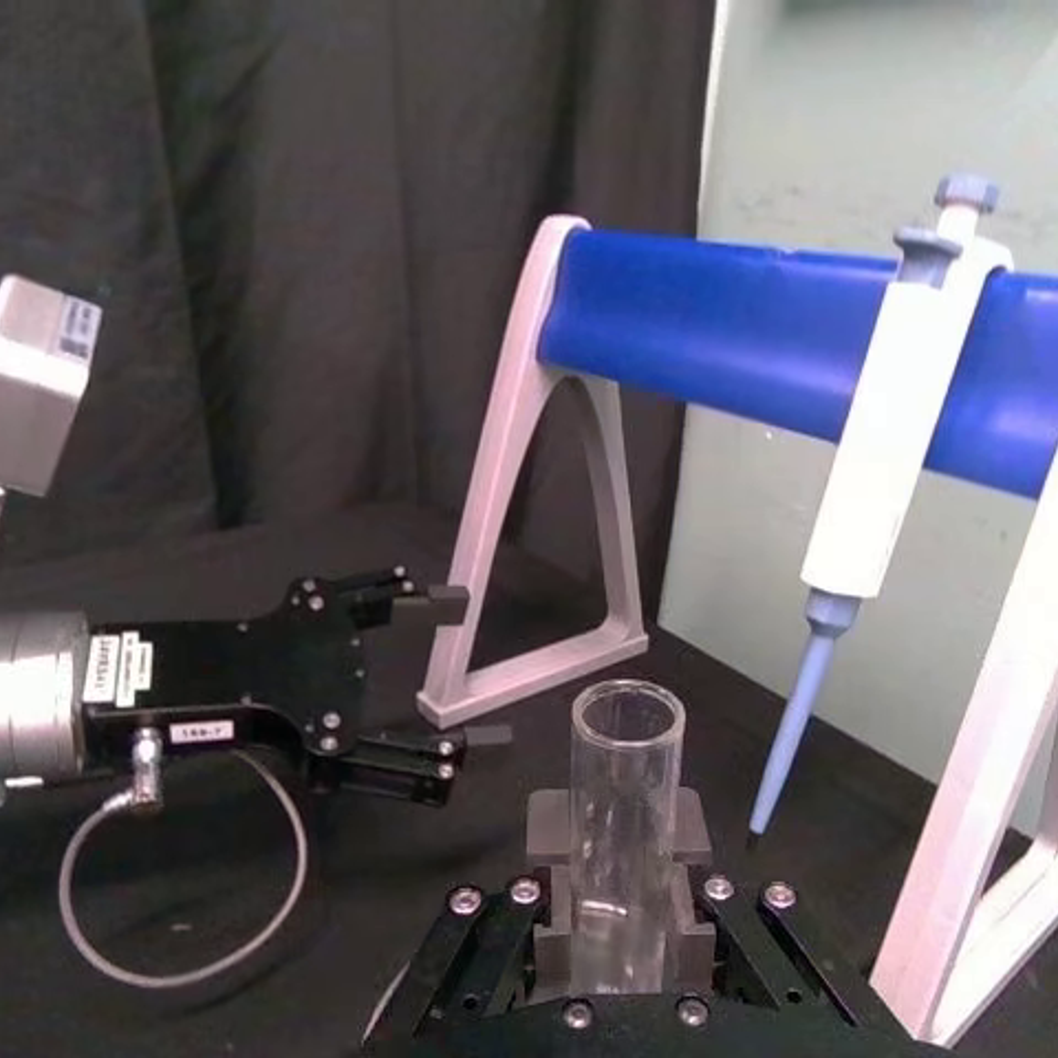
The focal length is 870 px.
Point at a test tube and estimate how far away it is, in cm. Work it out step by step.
Pixel: (627, 721)
Opposite edges: (571, 834), (672, 840)
Size in the image = sqrt((672 - 571)**2 + (840 - 834)**2) = 101 px
Physical size ~ 1.6 cm
Depth = focal length * physical size / size in the image = 870 * 1.6 / 101 = 13.8 cm
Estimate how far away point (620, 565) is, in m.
0.57
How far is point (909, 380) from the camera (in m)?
0.28
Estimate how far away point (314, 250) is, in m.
0.73
